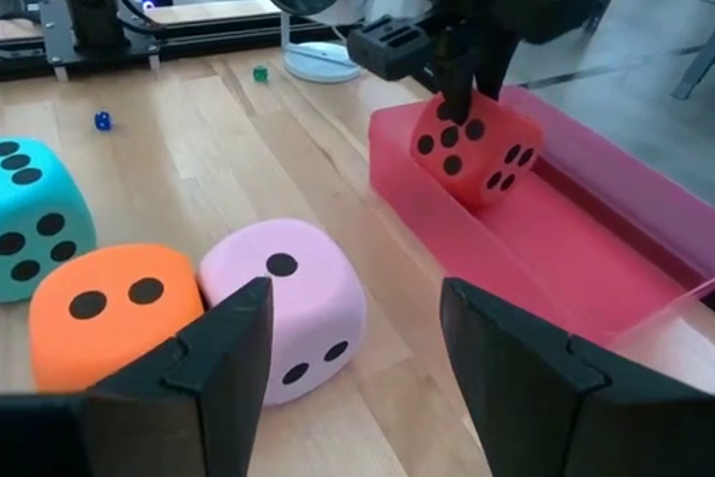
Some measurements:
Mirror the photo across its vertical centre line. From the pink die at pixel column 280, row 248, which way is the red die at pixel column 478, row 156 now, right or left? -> Left
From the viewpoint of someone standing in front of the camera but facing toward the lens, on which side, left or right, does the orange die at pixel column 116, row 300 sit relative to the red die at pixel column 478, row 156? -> Right
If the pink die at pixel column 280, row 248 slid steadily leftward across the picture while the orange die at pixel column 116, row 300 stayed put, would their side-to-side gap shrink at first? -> Yes
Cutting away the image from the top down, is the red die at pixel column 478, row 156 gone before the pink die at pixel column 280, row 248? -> Yes
